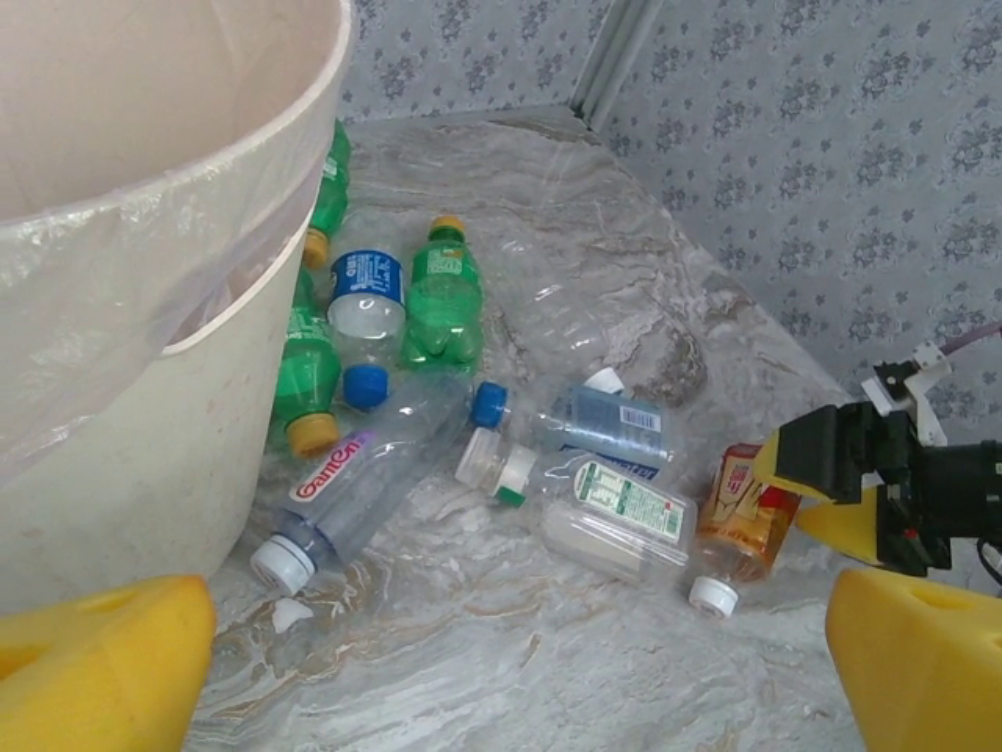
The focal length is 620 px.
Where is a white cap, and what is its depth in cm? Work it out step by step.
Location: (279, 563)
Opposite edges: (260, 546), (304, 583)
Size in the image = √((304 - 260)² + (583 - 546)²) = 57 px
Actual size ≈ 3.2 cm
Depth = focal length × actual size / size in the image = 620 × 3.2 / 57 = 34.8 cm
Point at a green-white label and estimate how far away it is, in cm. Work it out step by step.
Location: (606, 489)
Opposite edges: (577, 476), (679, 523)
Size in the image = √((679 - 577)² + (523 - 476)²) = 112 px
Actual size ≈ 7.4 cm
Depth = focal length × actual size / size in the image = 620 × 7.4 / 112 = 41.0 cm
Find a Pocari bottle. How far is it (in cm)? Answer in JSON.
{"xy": [335, 508], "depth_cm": 34.5}
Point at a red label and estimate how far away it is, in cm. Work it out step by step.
Location: (304, 492)
Opposite edges: (296, 501), (363, 433)
Size in the image = √((363 - 296)² + (501 - 433)²) = 95 px
Actual size ≈ 5.7 cm
Depth = focal length × actual size / size in the image = 620 × 5.7 / 95 = 37.2 cm
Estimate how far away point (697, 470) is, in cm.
52.0
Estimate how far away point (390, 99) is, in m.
0.681
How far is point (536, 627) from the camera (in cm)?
39.7
